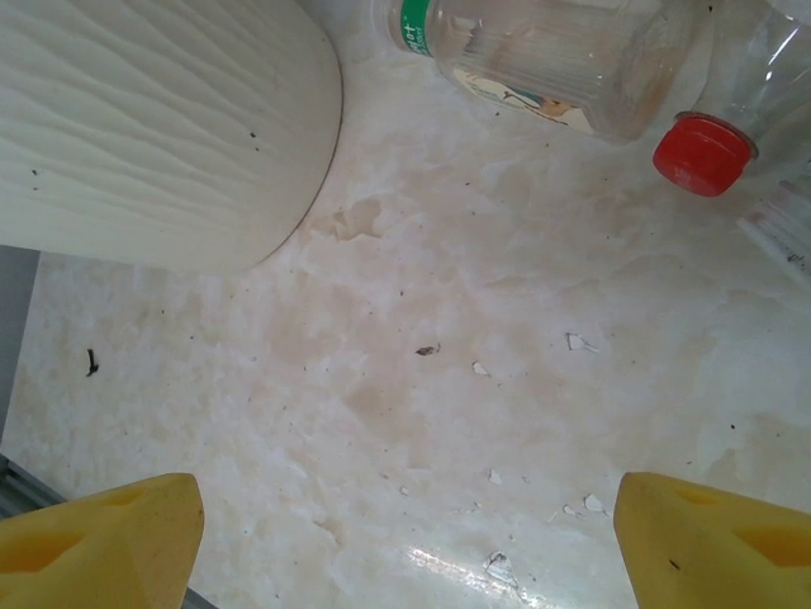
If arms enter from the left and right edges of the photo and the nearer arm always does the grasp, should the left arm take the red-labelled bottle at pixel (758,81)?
No.
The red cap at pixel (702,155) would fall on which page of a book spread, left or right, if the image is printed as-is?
Right.
